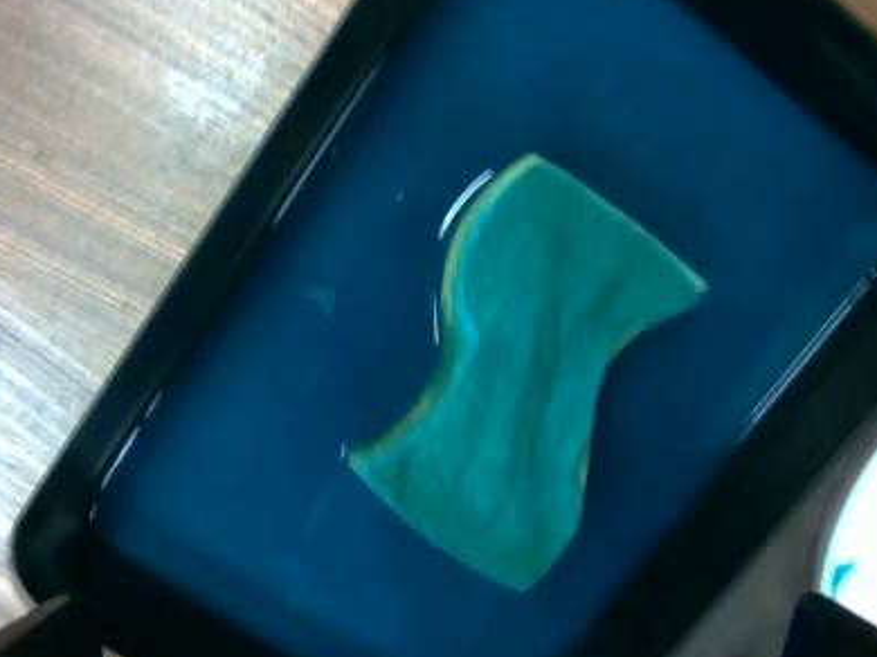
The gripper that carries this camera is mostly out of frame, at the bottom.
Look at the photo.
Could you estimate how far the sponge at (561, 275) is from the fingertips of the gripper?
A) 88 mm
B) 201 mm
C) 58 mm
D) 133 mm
D
